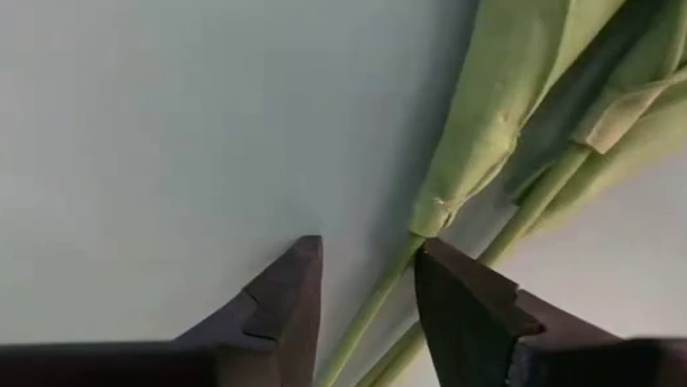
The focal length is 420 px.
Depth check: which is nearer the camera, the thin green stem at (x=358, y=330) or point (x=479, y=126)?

point (x=479, y=126)

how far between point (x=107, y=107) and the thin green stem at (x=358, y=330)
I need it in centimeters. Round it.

8 cm

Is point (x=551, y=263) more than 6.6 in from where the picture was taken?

no

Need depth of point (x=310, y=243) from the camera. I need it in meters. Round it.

0.10 m

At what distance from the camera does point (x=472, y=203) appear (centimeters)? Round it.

9 cm

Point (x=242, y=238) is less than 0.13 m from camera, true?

yes

